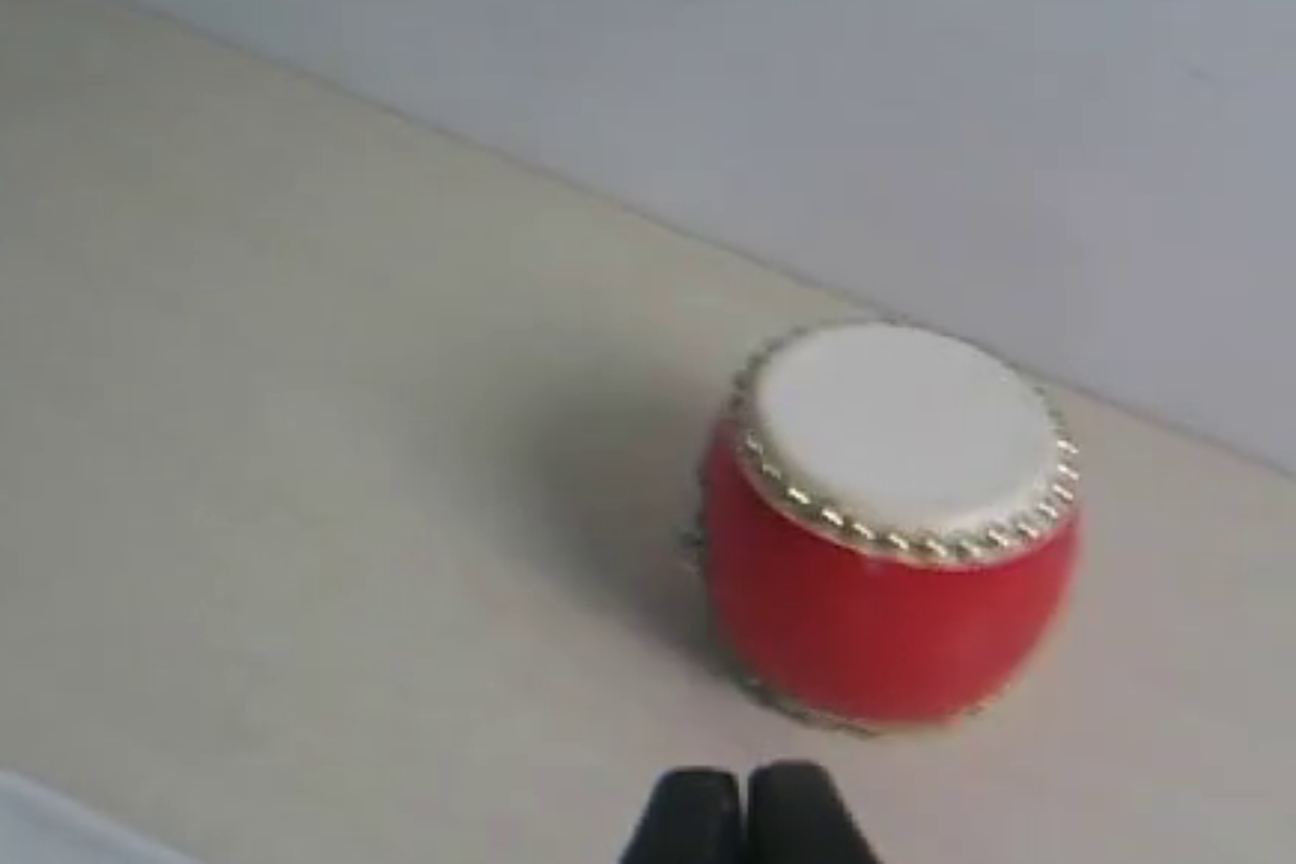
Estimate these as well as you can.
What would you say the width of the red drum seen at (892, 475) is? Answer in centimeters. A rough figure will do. 13cm
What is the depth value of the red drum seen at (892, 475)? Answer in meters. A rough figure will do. 0.48m, roughly.
